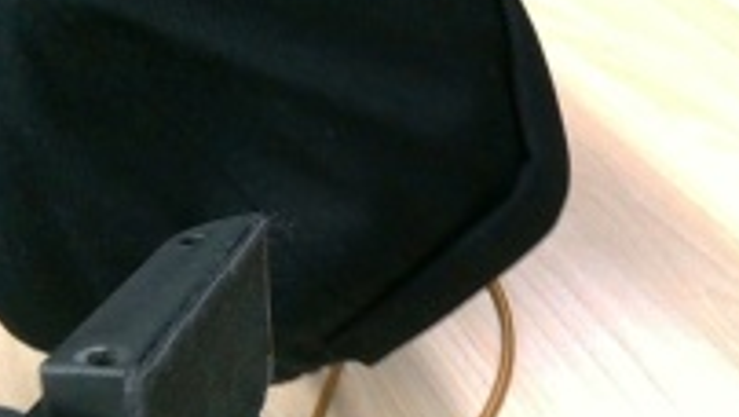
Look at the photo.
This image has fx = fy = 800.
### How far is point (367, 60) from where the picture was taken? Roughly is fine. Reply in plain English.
That's 0.18m.

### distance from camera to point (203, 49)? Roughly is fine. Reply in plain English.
0.17m or so.

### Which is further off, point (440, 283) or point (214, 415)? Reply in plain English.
Point (440, 283) is further.

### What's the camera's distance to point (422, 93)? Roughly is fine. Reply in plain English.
Maybe 0.19m.

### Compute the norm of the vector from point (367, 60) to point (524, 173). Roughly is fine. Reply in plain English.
My estimate is 0.05m.

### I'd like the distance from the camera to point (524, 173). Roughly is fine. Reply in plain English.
0.20m from the camera.

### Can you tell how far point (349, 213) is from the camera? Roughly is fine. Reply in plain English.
It's roughly 0.19m from the lens.

